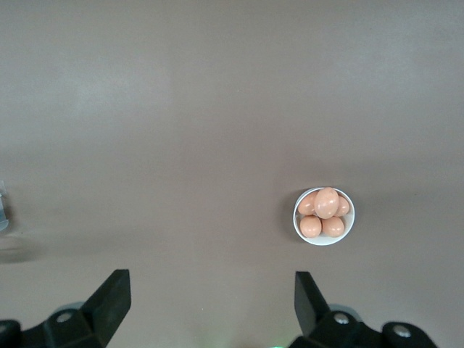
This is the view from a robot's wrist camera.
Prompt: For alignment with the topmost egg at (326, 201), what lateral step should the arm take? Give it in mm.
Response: Measured sideways from the fingers, the position of the topmost egg at (326, 201) is 188 mm right.

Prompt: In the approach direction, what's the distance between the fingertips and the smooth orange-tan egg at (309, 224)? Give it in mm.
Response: Depth-wise, along the approach, the smooth orange-tan egg at (309, 224) lies in front of the fingers by 380 mm.

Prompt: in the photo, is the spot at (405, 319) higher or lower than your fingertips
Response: In the photo, the spot at (405, 319) appears lower than the fingertips.

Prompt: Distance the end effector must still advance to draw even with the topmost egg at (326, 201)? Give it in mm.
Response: Projected onto the approach axis, the distance from the fingertips to the topmost egg at (326, 201) comes to 358 mm.

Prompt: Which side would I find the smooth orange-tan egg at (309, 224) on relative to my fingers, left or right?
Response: Relative to the end effector, the smooth orange-tan egg at (309, 224) falls on the right.

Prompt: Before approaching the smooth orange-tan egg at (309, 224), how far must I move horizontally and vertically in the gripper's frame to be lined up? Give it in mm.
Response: The in-plane displacement from the gripper axis to the smooth orange-tan egg at (309, 224) amounts to 164 mm right and 82 mm down.

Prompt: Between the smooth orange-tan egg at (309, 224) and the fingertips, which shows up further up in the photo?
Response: The smooth orange-tan egg at (309, 224) is further up in the photo.

